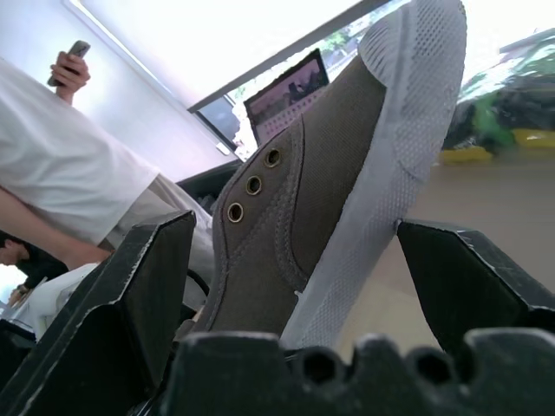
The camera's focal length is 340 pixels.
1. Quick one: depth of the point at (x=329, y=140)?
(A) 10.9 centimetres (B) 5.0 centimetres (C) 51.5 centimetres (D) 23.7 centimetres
(A)
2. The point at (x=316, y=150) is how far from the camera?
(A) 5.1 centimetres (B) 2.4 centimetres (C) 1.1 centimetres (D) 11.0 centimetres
(D)
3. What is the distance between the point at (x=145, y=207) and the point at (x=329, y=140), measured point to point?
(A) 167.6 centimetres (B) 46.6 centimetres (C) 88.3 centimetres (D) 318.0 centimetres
(C)
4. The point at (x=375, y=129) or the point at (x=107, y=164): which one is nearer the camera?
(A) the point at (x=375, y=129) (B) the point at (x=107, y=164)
(A)
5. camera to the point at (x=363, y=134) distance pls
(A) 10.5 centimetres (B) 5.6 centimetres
(A)
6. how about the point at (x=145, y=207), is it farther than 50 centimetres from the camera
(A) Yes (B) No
(A)
